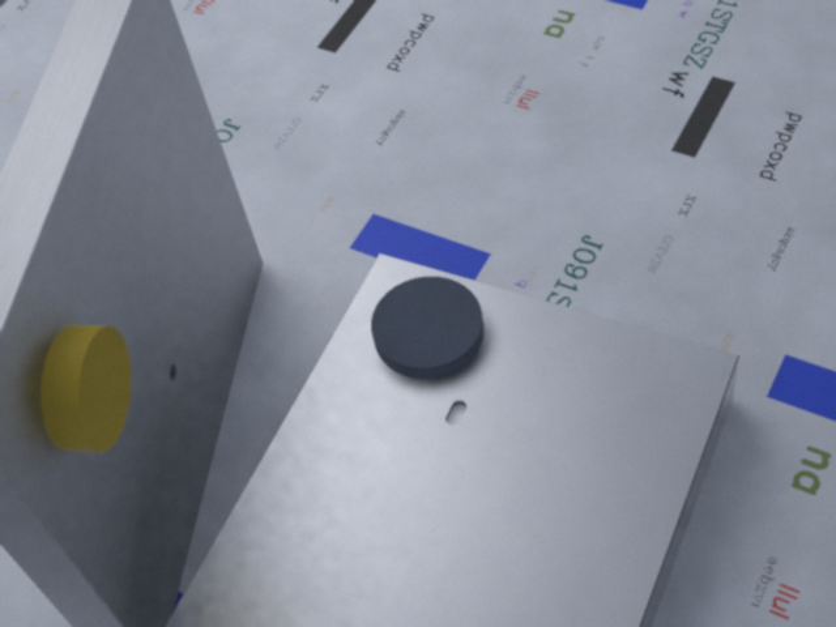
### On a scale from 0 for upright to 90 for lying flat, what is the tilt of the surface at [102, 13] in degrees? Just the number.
90

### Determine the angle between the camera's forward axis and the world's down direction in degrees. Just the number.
37

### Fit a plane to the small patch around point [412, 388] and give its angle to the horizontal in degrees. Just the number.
0

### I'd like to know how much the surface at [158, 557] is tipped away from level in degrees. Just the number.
90

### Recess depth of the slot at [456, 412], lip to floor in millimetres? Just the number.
3

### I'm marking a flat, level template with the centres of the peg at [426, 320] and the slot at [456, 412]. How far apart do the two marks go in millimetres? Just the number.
43

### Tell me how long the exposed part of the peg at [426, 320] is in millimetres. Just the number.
9

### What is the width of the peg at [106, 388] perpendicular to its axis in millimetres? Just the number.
42

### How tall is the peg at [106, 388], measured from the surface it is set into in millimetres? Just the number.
13

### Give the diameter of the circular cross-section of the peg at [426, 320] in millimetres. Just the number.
49

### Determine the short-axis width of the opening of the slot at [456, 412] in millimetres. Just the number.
6

